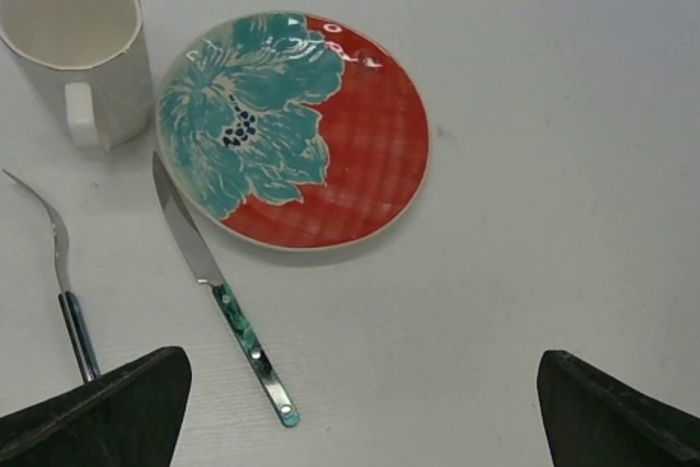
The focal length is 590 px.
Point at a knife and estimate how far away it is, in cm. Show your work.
Pixel: (182, 224)
Edges: (153, 173), (291, 426)
Size in the image = √((291 - 153)² + (426 - 173)²) = 288 px
True size ≈ 21.9 cm
Distance from the camera = focal length × true size / size in the image = 590 × 21.9 / 288 = 44.9 cm
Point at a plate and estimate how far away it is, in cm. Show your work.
Pixel: (292, 124)
Edges: (157, 130), (428, 130)
Size in the image = 428 - 157 = 271 px
True size ≈ 21.2 cm
Distance from the camera = focal length × true size / size in the image = 590 × 21.2 / 271 = 46.2 cm
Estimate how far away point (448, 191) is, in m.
0.503
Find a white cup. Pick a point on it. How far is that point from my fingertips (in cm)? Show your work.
Where the fingertips would meet: pixel (363, 361), depth ≈ 14.9 cm
White cup: pixel (67, 12), depth ≈ 37.9 cm
Ahead = object depth - fingertip depth = 37.9 - 14.9 = 23.0 cm
Right of the fingertips ≈ -20.1 cm
Down from the fingertips ≈ -20.0 cm
Distance = √(ahead² + right² + down²) = √(23.0² + (-20.1)² + (-20.0)²) = 36.5 cm
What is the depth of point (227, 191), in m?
0.442
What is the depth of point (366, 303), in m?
0.457
